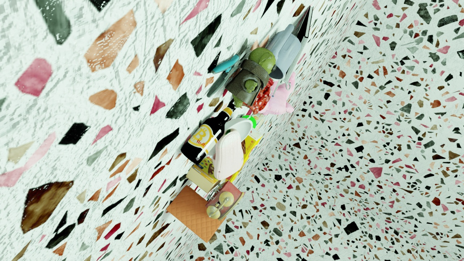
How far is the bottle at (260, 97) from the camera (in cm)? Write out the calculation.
Endpoints: (243, 105), (271, 78)
Real size: about 11.2 cm
Size in the image = sqrt((271 - 243)^2 + (105 - 78)^2) = 39 px
Focal length: about 330 px
Depth = focal length * real size / size in the image = 330 * 11.2 / 39 = 94.8 cm
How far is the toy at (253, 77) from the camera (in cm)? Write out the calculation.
Endpoints: (271, 51), (234, 104)
Real size: about 15.4 cm
Size in the image = sqrt((271 - 234)^2 + (104 - 51)^2) = 65 px
Depth = focal length * real size / size in the image = 330 * 15.4 / 65 = 78.2 cm
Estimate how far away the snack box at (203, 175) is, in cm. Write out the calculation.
Endpoints: (191, 180), (212, 159)
Real size: about 10.0 cm
Size in the image = sqrt((212 - 191)^2 + (180 - 159)^2) = 30 px
Depth = focal length * real size / size in the image = 330 * 10.0 / 30 = 110.0 cm
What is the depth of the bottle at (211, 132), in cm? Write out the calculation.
Endpoints: (234, 105), (187, 158)
Real size: about 18.2 cm
Size in the image = sqrt((234 - 187)^2 + (158 - 105)^2) = 71 px
Depth = focal length * real size / size in the image = 330 * 18.2 / 71 = 84.6 cm
